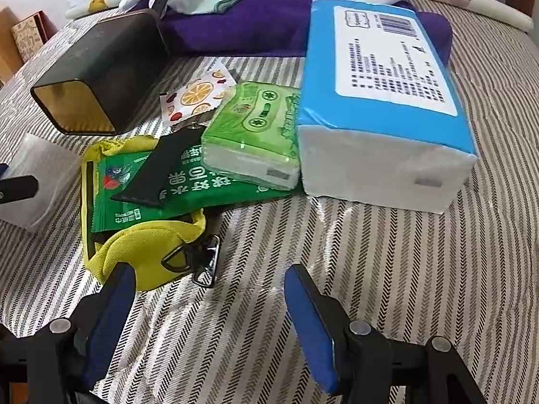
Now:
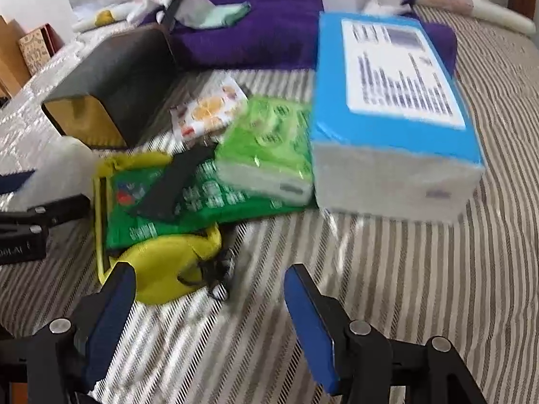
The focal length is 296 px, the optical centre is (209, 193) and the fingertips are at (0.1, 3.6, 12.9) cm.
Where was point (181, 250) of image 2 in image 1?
[166, 235]
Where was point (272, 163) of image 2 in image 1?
[259, 148]
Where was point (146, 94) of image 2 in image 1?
[136, 80]
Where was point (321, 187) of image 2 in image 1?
[308, 173]
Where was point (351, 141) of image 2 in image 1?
[339, 126]
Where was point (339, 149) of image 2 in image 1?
[326, 134]
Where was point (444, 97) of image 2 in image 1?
[436, 84]
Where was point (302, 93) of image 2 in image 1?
[292, 78]
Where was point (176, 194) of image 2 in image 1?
[162, 179]
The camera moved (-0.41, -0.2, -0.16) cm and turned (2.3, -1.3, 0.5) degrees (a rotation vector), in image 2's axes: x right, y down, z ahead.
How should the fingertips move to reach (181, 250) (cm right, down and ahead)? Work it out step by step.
In image 1: (166, 235)
Lens distortion: small
Without the rotation = (166, 235) rotated by (-2.3, 1.3, -0.5) degrees = (173, 247)
Shift in x = 173 - 181 = -8 px, too small to triangulate
Depth by eye: about 14.6 cm
Right of the camera = (x - centre x) * depth / focal length = (181 - 209) * 14.6 / 296 = -1.4 cm
Down from the camera = (y - centre y) * depth / focal length = (250 - 193) * 14.6 / 296 = 2.8 cm
From the fingertips = (right, down, depth) - fingertips = (-1.4, 2.8, 14.6) - (0.1, 3.6, 12.9) = (-1.5, -0.8, 1.7) cm
Would closing now pinch that exact spot? no
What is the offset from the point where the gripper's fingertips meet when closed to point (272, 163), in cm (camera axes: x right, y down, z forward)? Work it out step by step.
In image 1: (259, 148)
Lens distortion: small
Without the rotation = (259, 148) rotated by (-2.3, 1.3, -0.5) degrees = (265, 159)
Shift in x = 265 - 272 = -7 px, too small to triangulate
Depth by eye: about 14.7 cm
Right of the camera = (x - centre x) * depth / focal length = (272 - 209) * 14.7 / 296 = 3.1 cm
Down from the camera = (y - centre y) * depth / focal length = (163 - 193) * 14.7 / 296 = -1.5 cm
From the fingertips = (right, down, depth) - fingertips = (3.1, -1.5, 14.7) - (0.1, 3.6, 12.9) = (3.0, -5.1, 1.8) cm
Would closing now pinch that exact spot? no
